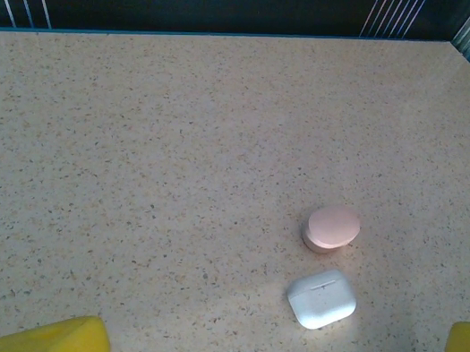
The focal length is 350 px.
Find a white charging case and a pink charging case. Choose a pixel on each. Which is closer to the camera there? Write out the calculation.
White charging case: pixel (321, 298), depth ≈ 29.9 cm
Pink charging case: pixel (334, 225), depth ≈ 34.1 cm
Compare the depths: 29.9 < 34.1
Closer to the camera: white charging case
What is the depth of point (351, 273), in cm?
34.6
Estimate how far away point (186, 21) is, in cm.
49.9
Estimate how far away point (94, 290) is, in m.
0.271
